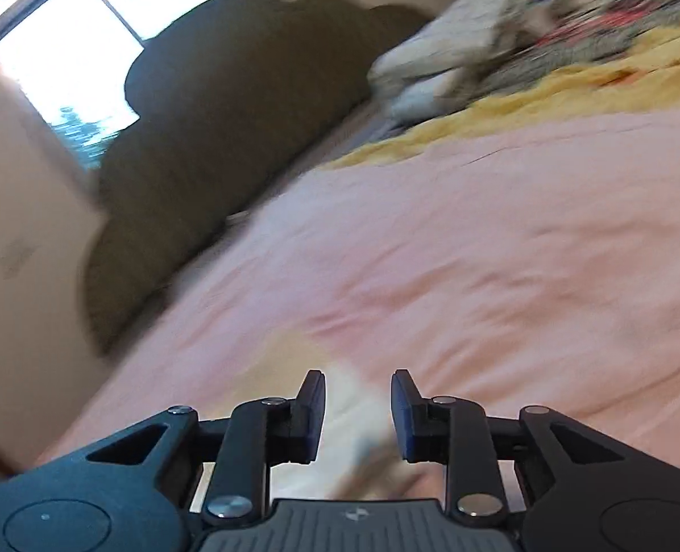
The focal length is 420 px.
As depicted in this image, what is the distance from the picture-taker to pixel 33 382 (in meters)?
1.37

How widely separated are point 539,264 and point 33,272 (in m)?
1.71

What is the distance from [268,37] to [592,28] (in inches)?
54.24

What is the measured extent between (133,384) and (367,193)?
0.48 meters

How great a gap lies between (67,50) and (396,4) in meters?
1.50

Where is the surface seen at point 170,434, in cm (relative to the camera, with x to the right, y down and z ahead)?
(-3.3, 3.1, 7.5)

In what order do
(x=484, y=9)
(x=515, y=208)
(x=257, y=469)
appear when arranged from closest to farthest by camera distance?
(x=257, y=469), (x=515, y=208), (x=484, y=9)

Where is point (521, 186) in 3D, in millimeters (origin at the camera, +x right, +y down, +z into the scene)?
(134, -67, 292)

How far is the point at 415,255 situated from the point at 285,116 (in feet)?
4.75

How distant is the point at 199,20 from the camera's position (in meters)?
1.42

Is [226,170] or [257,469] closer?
[257,469]

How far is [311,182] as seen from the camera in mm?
793

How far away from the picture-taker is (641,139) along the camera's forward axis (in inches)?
9.00

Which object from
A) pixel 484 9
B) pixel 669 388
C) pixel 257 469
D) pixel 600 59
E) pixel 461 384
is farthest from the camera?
pixel 484 9

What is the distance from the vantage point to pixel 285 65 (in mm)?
1579

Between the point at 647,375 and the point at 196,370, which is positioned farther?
the point at 196,370

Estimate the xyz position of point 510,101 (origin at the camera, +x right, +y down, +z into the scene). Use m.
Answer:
(0.209, -0.218, 0.469)

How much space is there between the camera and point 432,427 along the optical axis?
88 millimetres

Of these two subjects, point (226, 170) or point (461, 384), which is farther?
point (226, 170)

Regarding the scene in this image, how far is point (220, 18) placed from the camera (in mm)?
1457

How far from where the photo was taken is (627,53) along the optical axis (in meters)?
0.36

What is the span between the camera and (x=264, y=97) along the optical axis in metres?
1.57

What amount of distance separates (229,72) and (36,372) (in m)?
1.42
